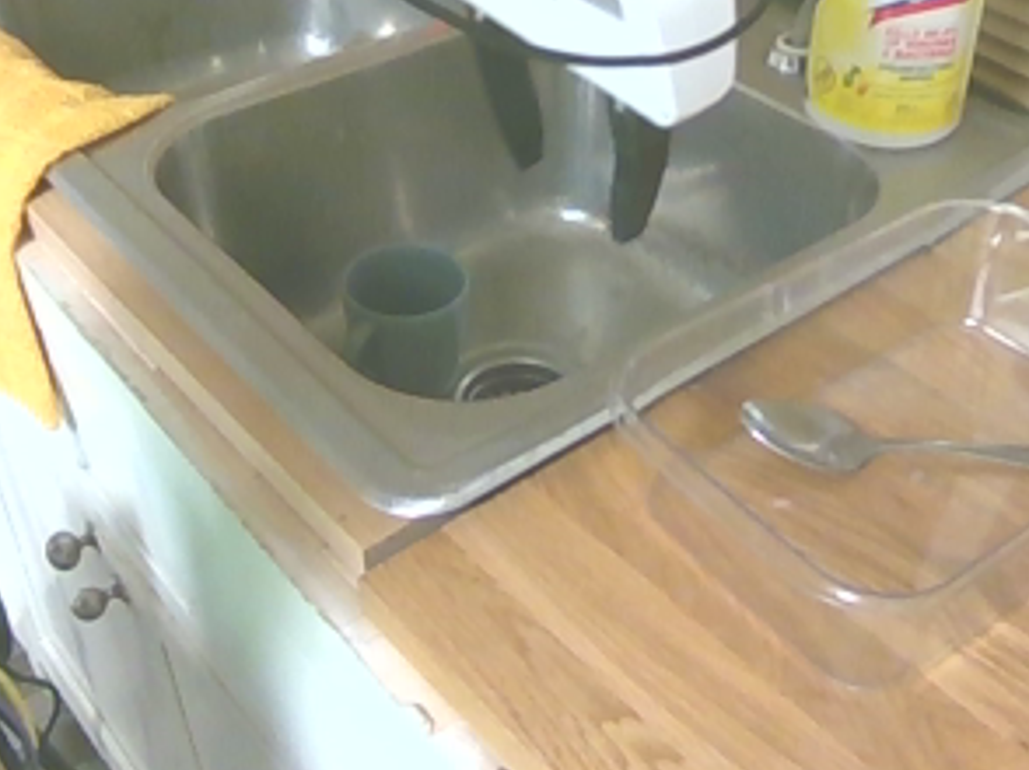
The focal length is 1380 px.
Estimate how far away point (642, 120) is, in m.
0.61
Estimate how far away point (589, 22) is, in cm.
58.3
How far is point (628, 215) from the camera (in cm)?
65.4
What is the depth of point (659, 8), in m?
0.54
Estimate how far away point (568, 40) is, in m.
0.60
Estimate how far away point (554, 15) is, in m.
0.60
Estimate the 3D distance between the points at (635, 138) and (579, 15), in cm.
6.3
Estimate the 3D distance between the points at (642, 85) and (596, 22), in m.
0.03
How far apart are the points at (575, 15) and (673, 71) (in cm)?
6.2
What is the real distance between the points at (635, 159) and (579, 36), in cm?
6.5
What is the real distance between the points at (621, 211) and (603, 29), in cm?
10.4
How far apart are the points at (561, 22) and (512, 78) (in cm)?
9.2
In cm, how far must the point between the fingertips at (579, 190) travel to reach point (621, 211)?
5.4
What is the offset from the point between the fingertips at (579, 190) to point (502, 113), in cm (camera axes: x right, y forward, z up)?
-3.9, 0.7, 4.0
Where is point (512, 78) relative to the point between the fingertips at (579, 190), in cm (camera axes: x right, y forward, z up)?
-3.3, -1.0, 5.5
